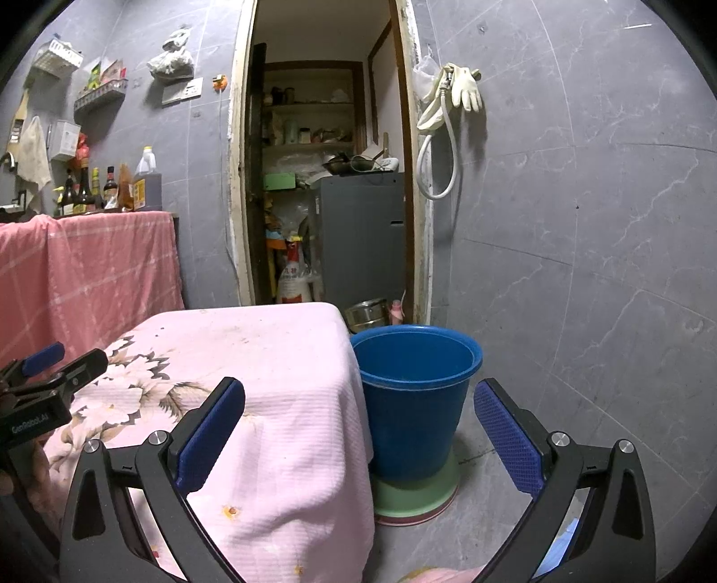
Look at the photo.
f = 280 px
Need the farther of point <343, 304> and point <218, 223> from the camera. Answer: point <343, 304>
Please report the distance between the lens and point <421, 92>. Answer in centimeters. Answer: 82.5 centimetres
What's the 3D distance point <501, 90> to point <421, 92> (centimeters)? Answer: 34.4 centimetres
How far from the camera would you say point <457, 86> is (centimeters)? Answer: 66.4 centimetres
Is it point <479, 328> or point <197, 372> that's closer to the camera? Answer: point <197, 372>
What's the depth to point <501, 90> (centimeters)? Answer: 58.9 centimetres
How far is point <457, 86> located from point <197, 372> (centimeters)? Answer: 103.1 centimetres
